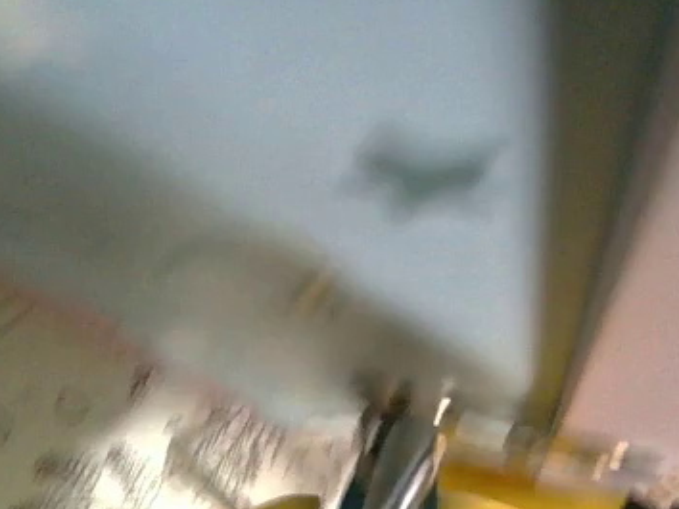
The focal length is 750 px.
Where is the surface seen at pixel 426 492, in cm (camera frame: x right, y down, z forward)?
(1.0, 2.7, 8.6)

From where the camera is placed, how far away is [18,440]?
87 mm

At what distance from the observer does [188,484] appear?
0.433ft

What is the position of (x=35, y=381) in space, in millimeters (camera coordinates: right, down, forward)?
(-36, 15, 89)

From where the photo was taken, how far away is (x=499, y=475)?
0.500 feet

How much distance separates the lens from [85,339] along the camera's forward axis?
0.098 meters

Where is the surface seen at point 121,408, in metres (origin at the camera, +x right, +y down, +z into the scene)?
(-0.031, 0.022, 0.108)

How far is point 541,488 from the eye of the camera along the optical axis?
153mm

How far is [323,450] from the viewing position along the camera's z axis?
214mm

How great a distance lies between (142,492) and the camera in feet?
0.384

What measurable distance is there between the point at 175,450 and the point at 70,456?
3.0cm

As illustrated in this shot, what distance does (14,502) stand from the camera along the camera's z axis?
8.8 centimetres

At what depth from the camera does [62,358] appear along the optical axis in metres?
0.093
